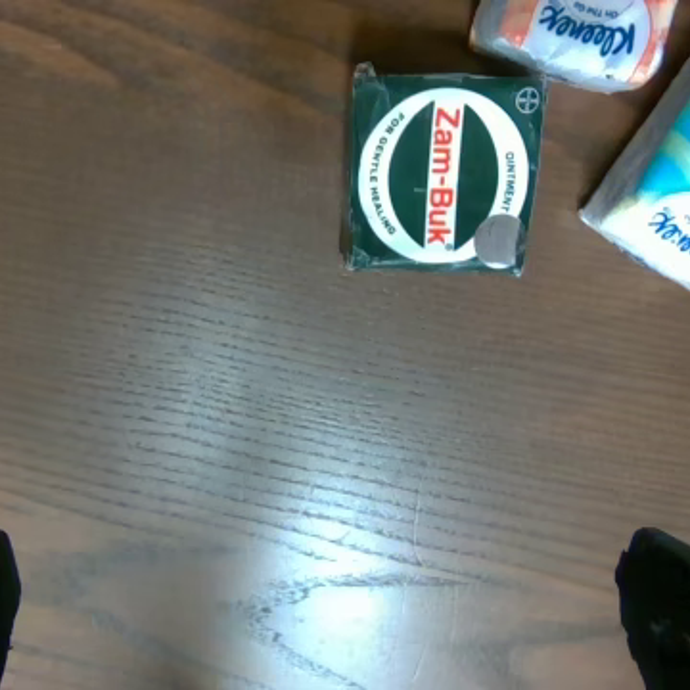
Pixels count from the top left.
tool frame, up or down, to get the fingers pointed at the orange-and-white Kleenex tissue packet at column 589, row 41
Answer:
up
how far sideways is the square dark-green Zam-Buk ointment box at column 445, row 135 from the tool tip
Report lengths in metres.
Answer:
right: 0.043 metres
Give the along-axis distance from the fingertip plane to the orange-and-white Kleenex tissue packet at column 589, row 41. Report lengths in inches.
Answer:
roughly 5.4 inches
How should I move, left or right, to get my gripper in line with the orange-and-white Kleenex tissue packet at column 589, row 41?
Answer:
right
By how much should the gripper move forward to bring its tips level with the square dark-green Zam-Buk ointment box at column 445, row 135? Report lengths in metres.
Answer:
roughly 0.137 metres
